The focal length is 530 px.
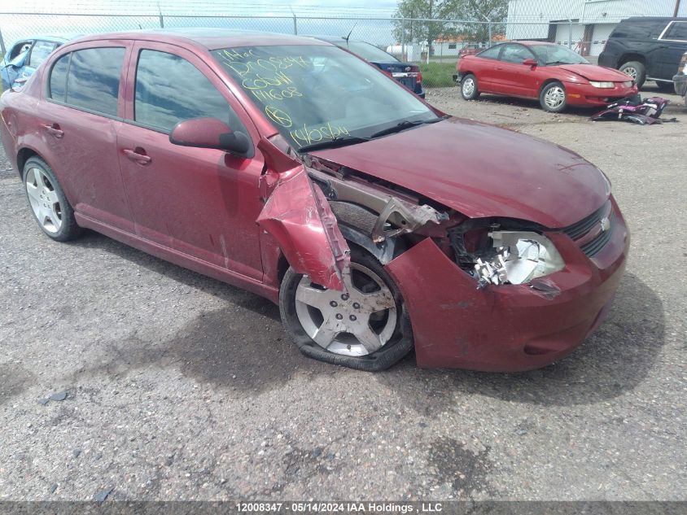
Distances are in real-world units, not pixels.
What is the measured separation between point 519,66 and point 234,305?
10.8m

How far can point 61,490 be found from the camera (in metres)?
2.23

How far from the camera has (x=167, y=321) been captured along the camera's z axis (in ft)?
11.4

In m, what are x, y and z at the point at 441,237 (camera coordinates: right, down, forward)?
(0.45, -0.09, 2.42)

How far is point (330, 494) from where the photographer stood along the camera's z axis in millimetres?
2174

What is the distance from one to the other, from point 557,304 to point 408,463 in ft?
3.14

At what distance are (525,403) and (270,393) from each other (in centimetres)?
128

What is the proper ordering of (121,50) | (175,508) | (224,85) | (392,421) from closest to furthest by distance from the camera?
(175,508), (392,421), (224,85), (121,50)

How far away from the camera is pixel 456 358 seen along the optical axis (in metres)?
2.57

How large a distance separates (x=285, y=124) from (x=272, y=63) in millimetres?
611

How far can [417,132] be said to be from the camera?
3284 millimetres

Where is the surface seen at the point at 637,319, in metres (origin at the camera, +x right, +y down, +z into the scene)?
(1.82, 0.38, 3.28)

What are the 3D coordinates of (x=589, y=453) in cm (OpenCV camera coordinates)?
(107, 85, 230)

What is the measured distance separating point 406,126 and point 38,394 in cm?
262

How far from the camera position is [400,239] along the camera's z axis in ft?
8.25

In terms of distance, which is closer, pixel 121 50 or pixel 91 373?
pixel 91 373

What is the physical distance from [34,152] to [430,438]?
3.97 m

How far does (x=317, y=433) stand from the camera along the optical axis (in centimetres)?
249

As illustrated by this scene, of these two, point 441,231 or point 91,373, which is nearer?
point 441,231

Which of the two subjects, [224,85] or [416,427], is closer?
[416,427]

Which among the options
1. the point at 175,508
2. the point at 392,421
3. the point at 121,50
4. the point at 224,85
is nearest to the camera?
the point at 175,508

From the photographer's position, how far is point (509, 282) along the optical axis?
7.79 ft

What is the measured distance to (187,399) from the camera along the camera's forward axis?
9.00ft
